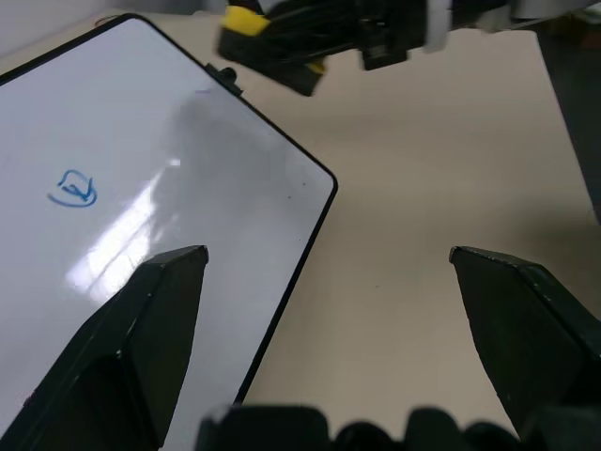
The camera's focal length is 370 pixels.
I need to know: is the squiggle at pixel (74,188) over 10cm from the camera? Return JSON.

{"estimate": true}

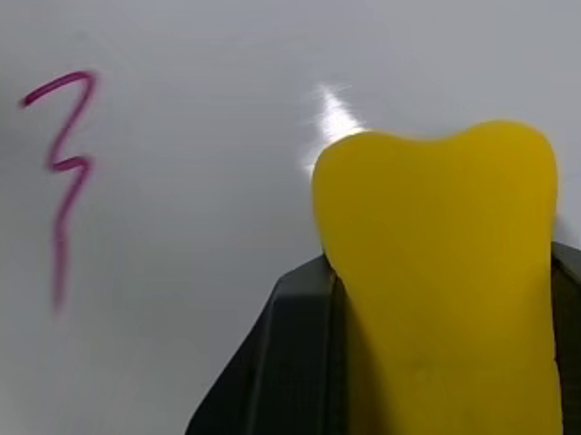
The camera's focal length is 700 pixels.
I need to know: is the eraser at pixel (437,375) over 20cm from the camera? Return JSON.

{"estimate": false}

